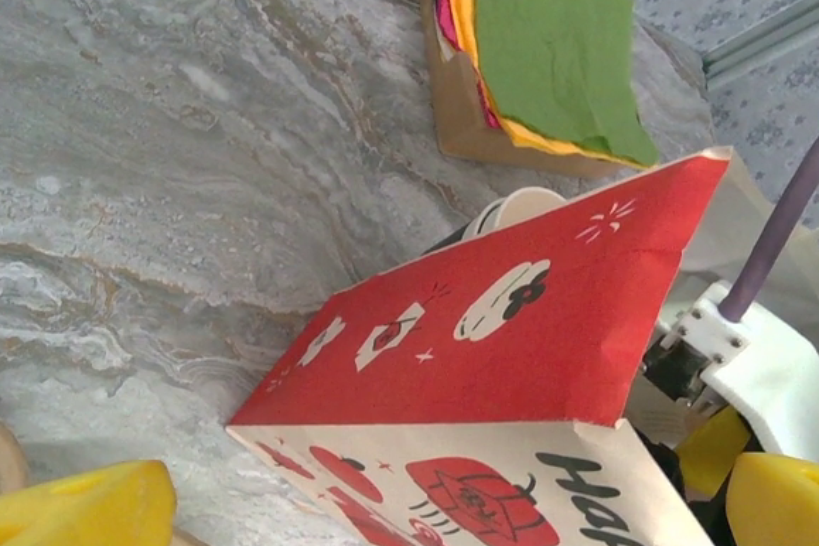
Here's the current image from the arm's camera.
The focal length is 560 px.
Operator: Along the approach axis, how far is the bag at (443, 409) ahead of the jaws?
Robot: 57 mm
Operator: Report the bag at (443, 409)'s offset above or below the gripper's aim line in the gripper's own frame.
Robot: 29 mm down
